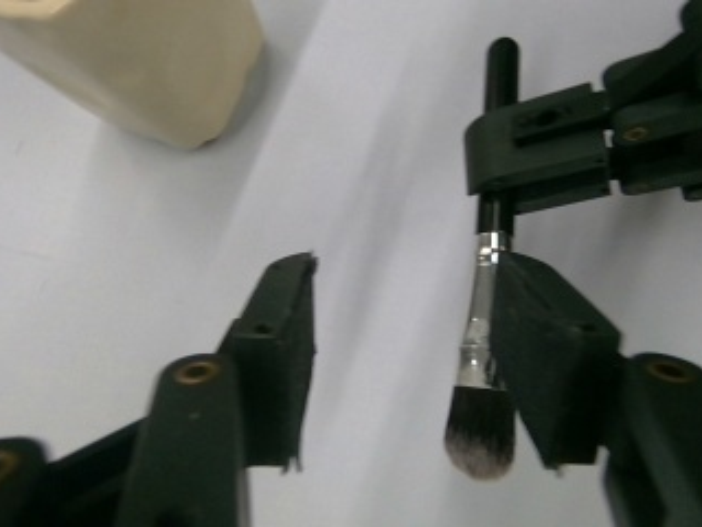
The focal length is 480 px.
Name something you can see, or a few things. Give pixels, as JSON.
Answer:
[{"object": "makeup brush", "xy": [481, 330]}]

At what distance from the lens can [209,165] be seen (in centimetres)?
24.6

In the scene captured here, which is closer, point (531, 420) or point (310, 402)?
point (531, 420)

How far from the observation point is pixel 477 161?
0.469 feet

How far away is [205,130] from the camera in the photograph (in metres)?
0.230

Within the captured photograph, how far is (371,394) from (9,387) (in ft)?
0.614

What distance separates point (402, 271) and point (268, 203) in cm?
7.5

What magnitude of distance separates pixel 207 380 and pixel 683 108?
0.393 ft

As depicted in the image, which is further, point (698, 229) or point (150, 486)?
point (698, 229)

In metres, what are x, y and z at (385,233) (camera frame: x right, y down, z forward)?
(0.016, -0.014, 0.225)

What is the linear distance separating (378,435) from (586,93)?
0.515 feet

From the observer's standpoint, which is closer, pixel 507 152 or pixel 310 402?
pixel 507 152

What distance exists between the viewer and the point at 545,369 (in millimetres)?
77

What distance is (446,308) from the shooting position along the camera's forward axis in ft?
0.705

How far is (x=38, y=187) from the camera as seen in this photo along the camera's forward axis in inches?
10.27

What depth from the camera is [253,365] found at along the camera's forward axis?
0.074 m

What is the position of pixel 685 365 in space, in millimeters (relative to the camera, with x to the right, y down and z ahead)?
(48, 15, 68)

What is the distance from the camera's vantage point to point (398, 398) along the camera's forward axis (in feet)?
0.696
